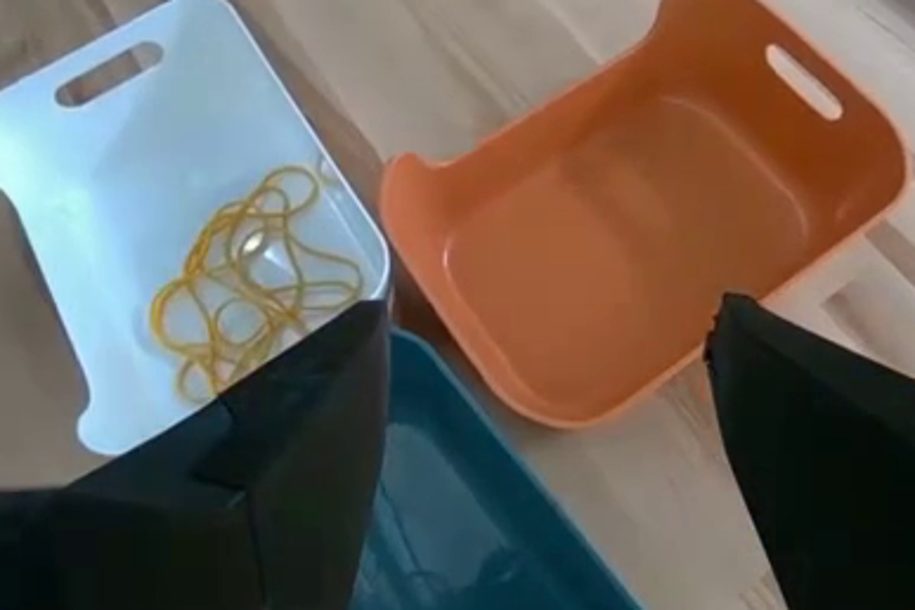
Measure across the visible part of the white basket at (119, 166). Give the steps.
True span ≈ 14.8 cm
Opposite edges: (46, 281), (308, 124)
Apparent span = √((308 − 46)² + (281 − 124)²) = 305 px
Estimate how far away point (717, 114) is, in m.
0.42
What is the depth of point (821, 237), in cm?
37.7
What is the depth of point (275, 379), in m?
0.08
